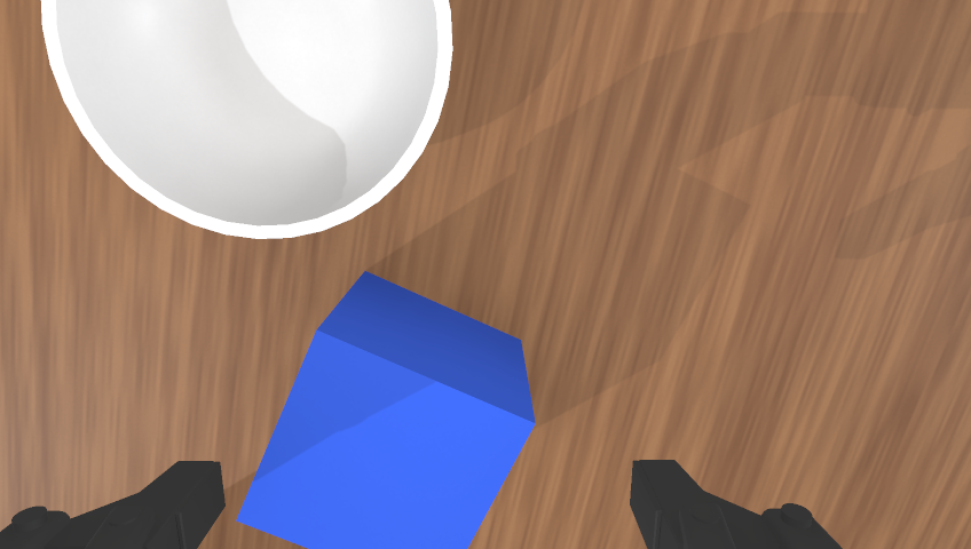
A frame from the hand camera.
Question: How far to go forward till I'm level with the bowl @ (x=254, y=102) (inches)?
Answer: Roughly 1.8 in.

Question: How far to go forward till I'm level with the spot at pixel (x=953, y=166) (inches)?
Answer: Roughly 1.9 in.

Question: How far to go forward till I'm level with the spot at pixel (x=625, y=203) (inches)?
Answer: Roughly 2.0 in.

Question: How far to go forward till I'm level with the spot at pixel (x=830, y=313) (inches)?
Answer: Roughly 1.9 in.

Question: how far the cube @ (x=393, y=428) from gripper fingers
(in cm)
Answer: Roughly 1.3 cm.

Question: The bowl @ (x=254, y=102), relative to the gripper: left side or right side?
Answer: Left.

